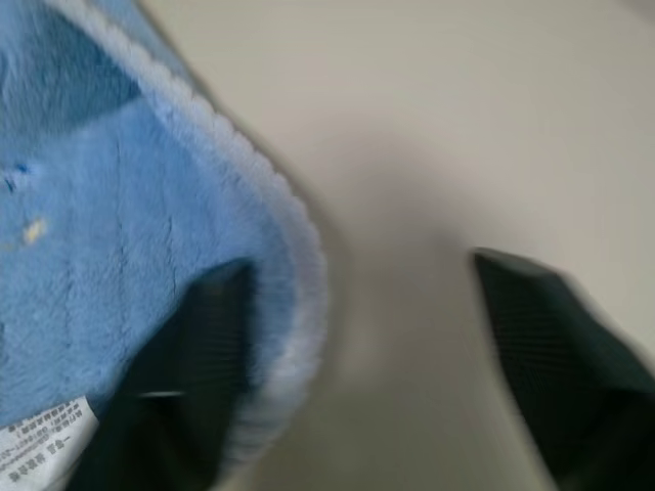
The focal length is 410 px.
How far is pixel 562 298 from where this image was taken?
0.07m

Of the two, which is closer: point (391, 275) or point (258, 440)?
point (258, 440)

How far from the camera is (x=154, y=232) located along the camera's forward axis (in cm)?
10.7

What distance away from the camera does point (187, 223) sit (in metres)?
0.11

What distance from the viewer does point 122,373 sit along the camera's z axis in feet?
0.21

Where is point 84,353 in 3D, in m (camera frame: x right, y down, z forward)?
(-0.057, 0.026, 0.096)

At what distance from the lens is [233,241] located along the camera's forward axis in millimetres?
101

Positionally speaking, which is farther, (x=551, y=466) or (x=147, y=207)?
(x=147, y=207)

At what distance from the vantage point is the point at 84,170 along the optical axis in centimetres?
11.2

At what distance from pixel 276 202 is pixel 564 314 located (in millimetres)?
67

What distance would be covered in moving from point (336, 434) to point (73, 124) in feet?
0.36

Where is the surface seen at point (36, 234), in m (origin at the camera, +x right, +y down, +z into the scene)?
(-0.075, -0.003, 0.105)

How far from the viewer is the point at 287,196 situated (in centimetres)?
10.3

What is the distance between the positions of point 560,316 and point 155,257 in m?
0.09

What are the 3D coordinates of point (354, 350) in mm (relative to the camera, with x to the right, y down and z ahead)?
(8, 26, 99)

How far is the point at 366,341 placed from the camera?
10.2cm

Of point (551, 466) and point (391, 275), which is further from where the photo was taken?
point (391, 275)

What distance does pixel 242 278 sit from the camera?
0.289ft

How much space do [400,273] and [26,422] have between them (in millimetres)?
99

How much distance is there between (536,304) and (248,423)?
61 mm
